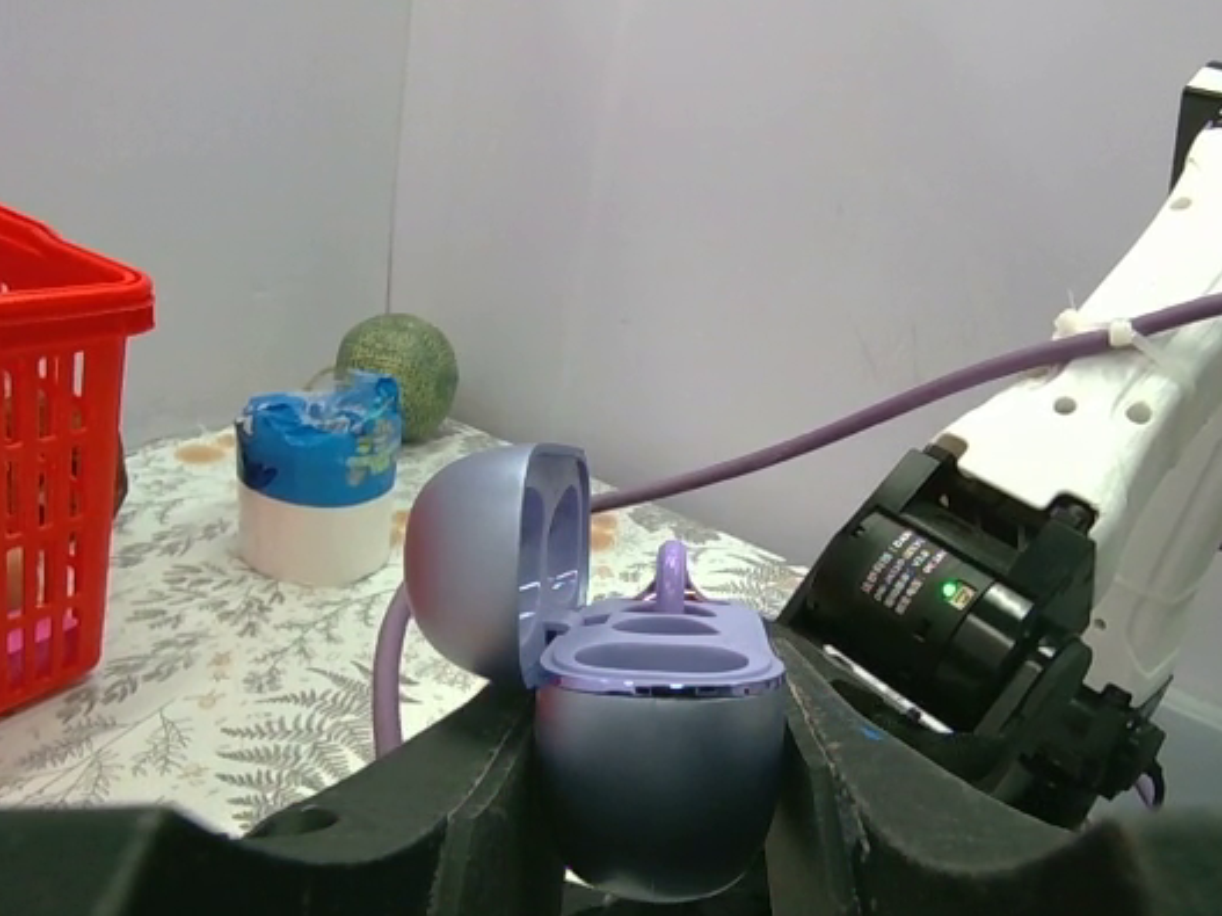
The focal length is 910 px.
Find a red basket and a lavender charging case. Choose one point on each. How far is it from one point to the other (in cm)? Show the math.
Red basket: pixel (47, 314), depth ≈ 39.7 cm
Lavender charging case: pixel (659, 715), depth ≈ 9.1 cm
Offset across the image ≈ 30.1 cm
Depth offset = 39.7 − 9.1 = 30.6 cm
Distance = √(offset across the image² + depth offset²) = √(30.1² + 30.6²) = 42.9 cm
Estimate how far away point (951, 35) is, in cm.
69.8
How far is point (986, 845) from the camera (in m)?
0.068
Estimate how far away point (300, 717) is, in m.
0.544
